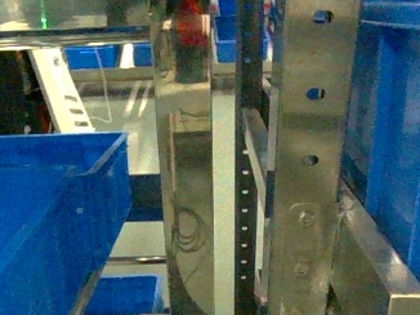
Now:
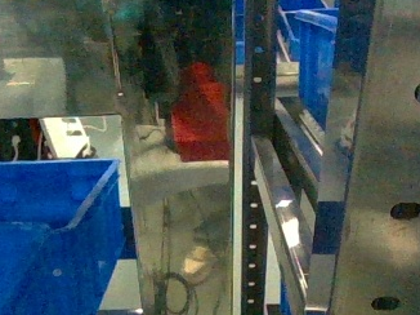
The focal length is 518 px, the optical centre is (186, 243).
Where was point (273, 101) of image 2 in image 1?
[261, 79]
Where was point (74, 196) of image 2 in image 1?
[87, 162]
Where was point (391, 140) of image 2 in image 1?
[302, 47]
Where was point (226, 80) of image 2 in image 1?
[205, 3]
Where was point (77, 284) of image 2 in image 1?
[95, 222]
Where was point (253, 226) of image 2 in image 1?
[243, 190]
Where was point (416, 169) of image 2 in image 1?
[319, 67]
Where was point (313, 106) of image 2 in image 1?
hidden
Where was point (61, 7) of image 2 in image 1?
out of view
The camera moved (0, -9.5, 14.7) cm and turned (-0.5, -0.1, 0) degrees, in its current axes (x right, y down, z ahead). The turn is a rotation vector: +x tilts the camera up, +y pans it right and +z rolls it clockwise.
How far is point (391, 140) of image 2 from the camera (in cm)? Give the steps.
In image 1: (302, 47)
Lens distortion: small
With the camera's turn undone = (302, 47) rotated by (0.5, 0.1, 0) degrees = (303, 42)
Disparity in y = 42 − 140 = -98 px
Pixels from centre = 42 − 243 = -201 px
Depth = (focal length × move down − pixels from centre × move ahead) / disparity = (518 × (-9.5) − (-201) × 14.7) / (-98) = (-4921 − (-2954.7)) / (-98) = -1966.3 / (-98) = 20.1 cm
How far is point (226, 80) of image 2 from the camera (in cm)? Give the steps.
In image 1: (205, 3)
Lens distortion: small
With the camera's turn undone = (205, 3) rotated by (0.5, 0.1, 0) degrees = (206, -3)
Disparity in y = -3 − 80 = -83 px
Pixels from centre = -3 − 243 = -246 px
Depth = (focal length × move down − pixels from centre × move ahead) / disparity = (518 × (-9.5) − (-246) × 14.7) / (-83) = (-4921 − (-3616.2)) / (-83) = -1304.8 / (-83) = 15.7 cm
